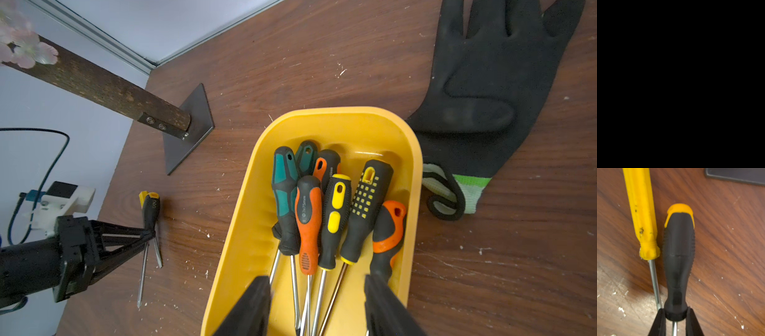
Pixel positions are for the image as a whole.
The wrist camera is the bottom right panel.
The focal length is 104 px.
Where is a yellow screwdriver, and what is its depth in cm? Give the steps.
Pixel: (640, 204)
Edges: (635, 233), (657, 229)
Span in the image = √((657 - 635)² + (233 - 229)²) = 22 px
Real span ≈ 1.7 cm
Depth = focal length · real span / span in the image = 104 · 1.7 / 22 = 8.0 cm
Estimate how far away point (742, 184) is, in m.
0.110
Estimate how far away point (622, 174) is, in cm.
8.3
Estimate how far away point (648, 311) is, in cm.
11.2
